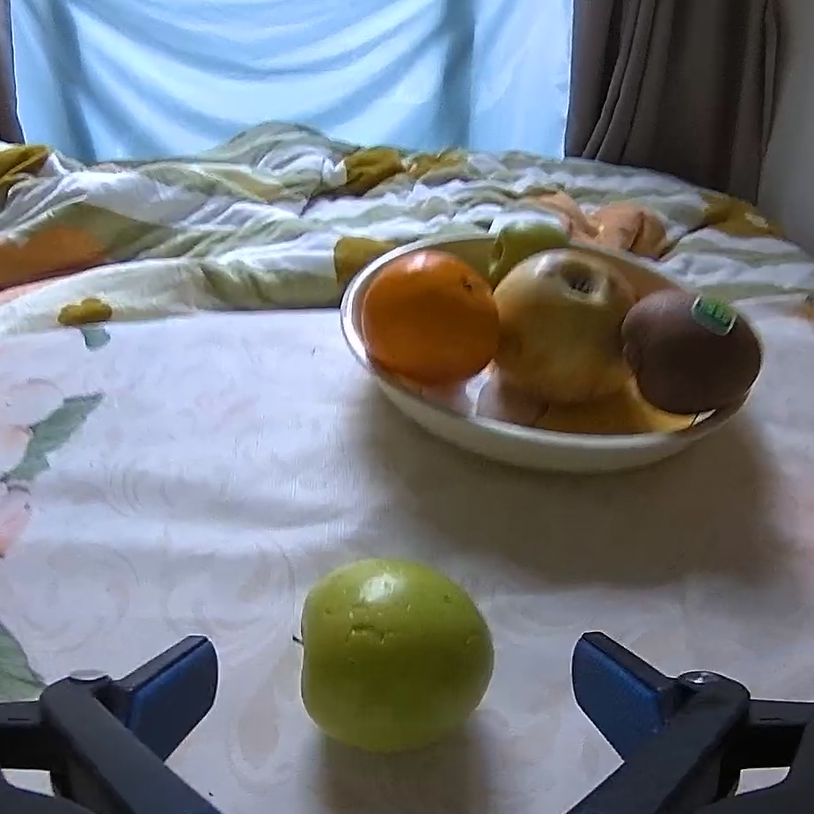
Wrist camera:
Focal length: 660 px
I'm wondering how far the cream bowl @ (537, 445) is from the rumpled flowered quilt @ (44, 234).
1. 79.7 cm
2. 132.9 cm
1. 79.7 cm

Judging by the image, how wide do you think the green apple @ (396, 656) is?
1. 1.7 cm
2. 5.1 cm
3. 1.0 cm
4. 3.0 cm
2. 5.1 cm

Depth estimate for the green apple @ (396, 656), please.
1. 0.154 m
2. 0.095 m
1. 0.154 m

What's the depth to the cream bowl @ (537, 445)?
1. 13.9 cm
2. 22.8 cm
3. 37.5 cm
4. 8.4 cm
2. 22.8 cm

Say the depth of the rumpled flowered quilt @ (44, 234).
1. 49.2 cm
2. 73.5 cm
2. 73.5 cm

